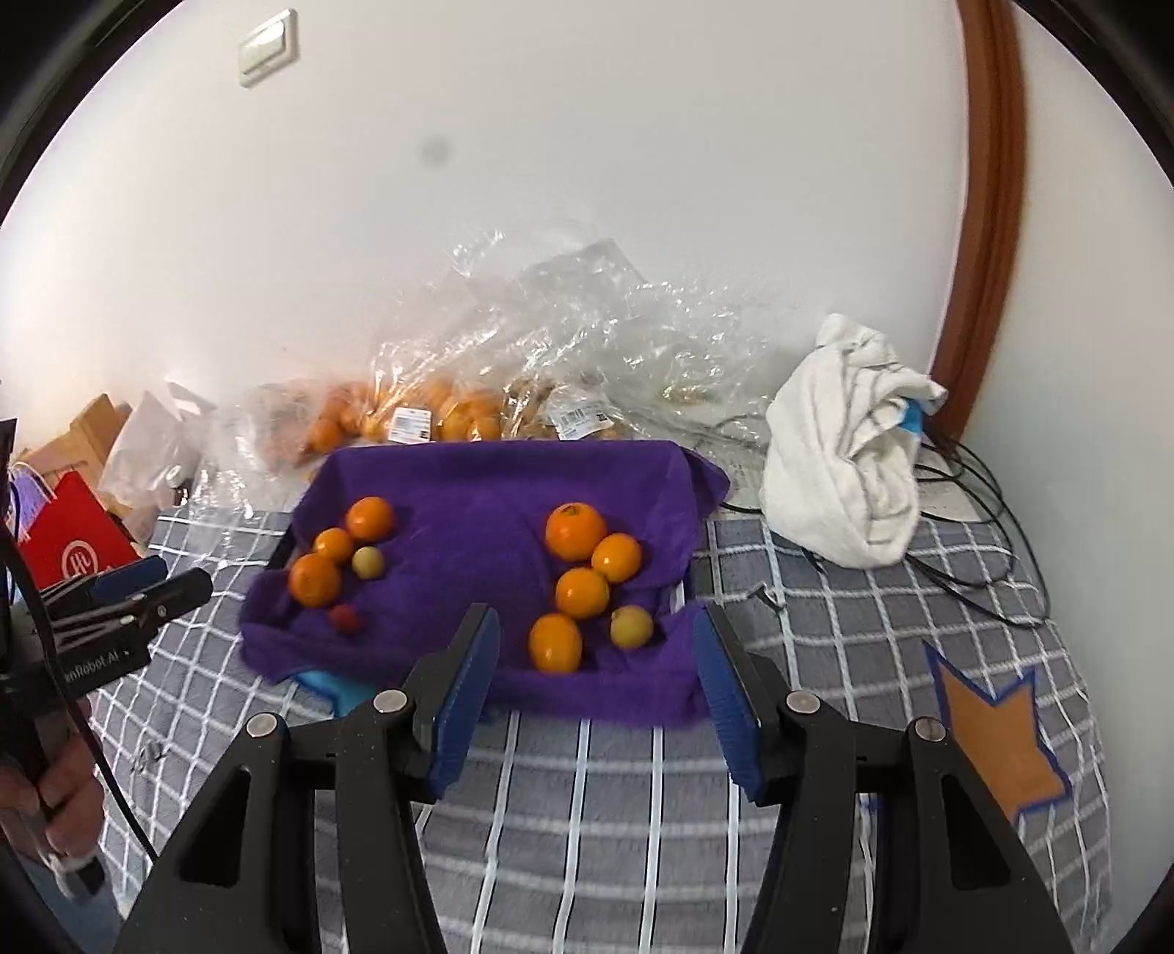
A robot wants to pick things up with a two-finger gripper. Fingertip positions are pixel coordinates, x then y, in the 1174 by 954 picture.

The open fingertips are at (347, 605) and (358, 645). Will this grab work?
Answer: Yes

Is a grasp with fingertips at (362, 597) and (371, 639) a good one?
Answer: No

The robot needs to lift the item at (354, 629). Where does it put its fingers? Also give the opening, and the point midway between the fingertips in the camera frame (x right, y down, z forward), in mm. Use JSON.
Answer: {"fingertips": [[327, 633], [372, 616]], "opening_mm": 40, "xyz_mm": [-180, 92, 285]}

